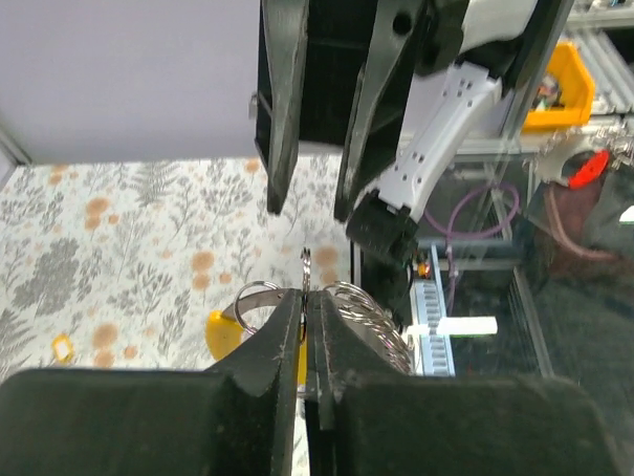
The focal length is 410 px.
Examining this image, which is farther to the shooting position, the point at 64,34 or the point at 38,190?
the point at 38,190

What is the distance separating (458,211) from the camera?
2.274 feet

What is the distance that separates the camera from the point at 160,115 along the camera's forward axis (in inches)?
31.46

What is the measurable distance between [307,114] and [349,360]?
0.496 feet

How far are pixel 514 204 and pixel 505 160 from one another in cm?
11.1

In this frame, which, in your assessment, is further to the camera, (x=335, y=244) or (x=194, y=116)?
(x=194, y=116)

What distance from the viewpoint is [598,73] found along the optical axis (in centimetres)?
89.8

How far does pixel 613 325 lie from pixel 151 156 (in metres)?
0.886

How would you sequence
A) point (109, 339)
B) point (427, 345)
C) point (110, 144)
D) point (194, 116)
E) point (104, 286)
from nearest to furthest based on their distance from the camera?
point (427, 345)
point (109, 339)
point (104, 286)
point (194, 116)
point (110, 144)

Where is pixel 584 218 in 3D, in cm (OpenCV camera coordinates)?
(43.7, -3.2, 66.4)

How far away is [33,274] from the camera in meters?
0.678

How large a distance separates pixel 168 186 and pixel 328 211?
12.52 inches

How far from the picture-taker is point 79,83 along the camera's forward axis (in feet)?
2.455

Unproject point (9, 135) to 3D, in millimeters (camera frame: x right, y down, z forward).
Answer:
(-646, -215, 846)

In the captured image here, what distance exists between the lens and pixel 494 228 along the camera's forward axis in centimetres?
66.4

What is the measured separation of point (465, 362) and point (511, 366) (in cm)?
5.8

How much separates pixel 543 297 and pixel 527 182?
0.231 m

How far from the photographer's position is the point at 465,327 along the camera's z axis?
56.4cm

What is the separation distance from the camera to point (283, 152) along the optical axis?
15.3 cm

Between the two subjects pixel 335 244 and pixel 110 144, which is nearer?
pixel 335 244

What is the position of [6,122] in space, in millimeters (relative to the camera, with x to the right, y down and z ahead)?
(-635, -237, 824)

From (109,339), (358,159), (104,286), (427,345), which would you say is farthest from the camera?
(104,286)

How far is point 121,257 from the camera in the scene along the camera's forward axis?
68.5 centimetres
